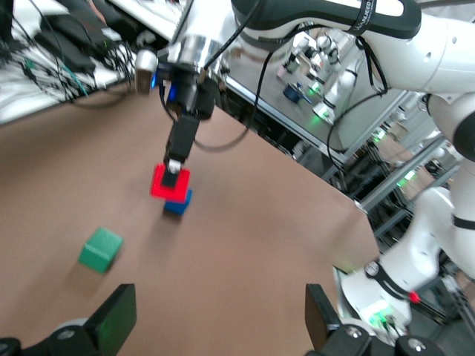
Q: The green cube, left or right of the fingertips, and how much in centimetres?
A: left by 23.4 centimetres
Q: What's the approach distance from the fingertips to the green cube in centimetres?
A: 33.1 centimetres
